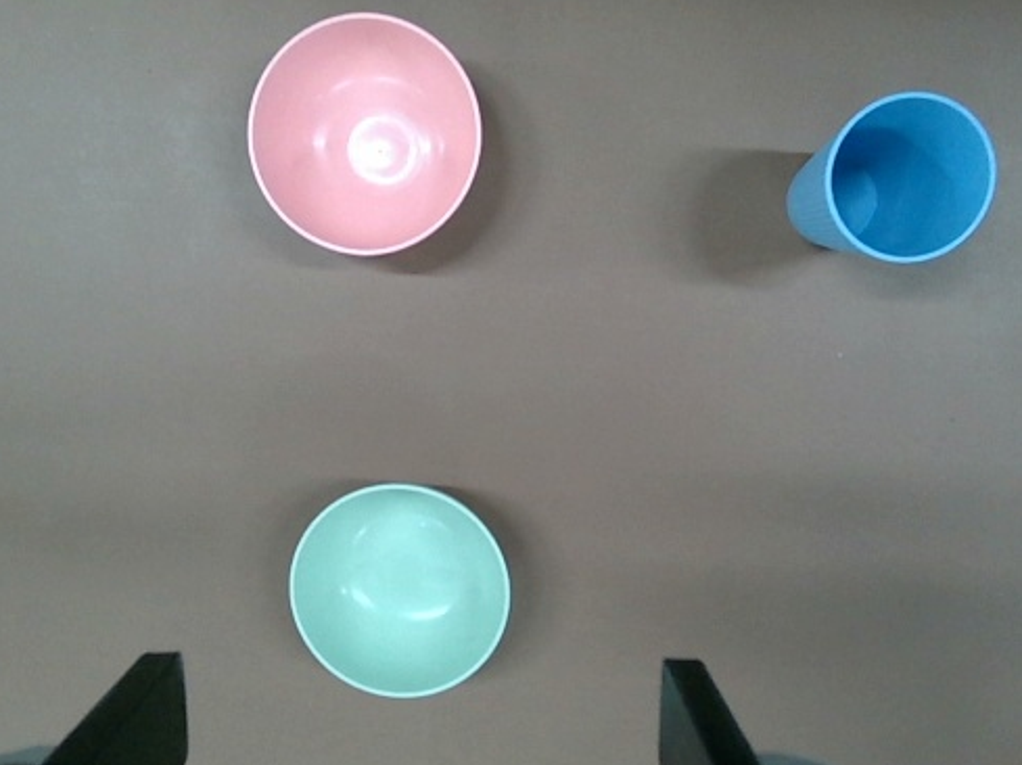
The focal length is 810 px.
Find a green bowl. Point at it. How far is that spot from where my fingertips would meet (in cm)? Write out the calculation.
Where the fingertips would meet: at (430, 676), depth: about 16.4 cm
Green bowl: at (398, 582), depth: about 54.1 cm
Ahead = object depth - fingertip depth = 54.1 - 16.4 = 37.7 cm
Right of the fingertips: about -4.7 cm
Down from the fingertips: about 7.4 cm
Distance = sqrt(ahead^2 + right^2 + down^2) = sqrt(37.7^2 + (-4.7)^2 + 7.4^2) = 38.7 cm
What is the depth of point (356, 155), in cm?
50.8
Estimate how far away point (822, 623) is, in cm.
52.6
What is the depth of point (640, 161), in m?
0.504
